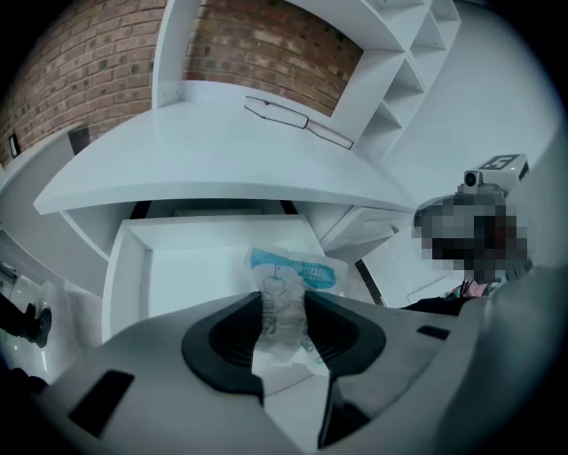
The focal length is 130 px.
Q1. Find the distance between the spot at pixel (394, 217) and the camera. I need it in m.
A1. 0.279 m

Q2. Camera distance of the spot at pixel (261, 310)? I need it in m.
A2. 0.095 m

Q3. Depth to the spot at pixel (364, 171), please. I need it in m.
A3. 0.297 m

